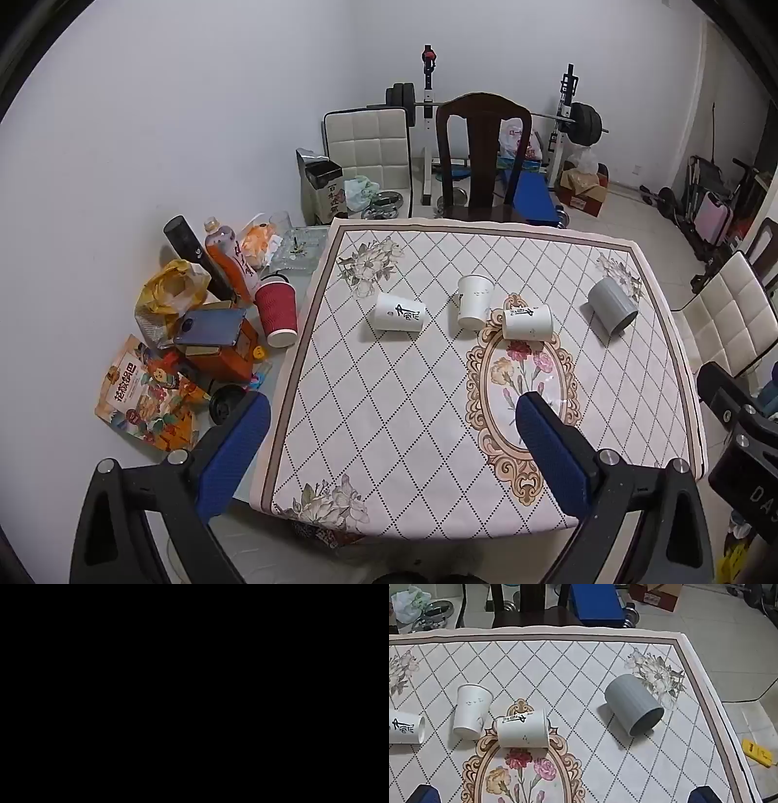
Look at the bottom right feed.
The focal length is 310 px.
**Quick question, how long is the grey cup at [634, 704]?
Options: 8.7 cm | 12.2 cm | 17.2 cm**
12.2 cm

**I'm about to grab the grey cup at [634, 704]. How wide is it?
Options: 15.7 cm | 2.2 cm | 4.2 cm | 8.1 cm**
8.1 cm

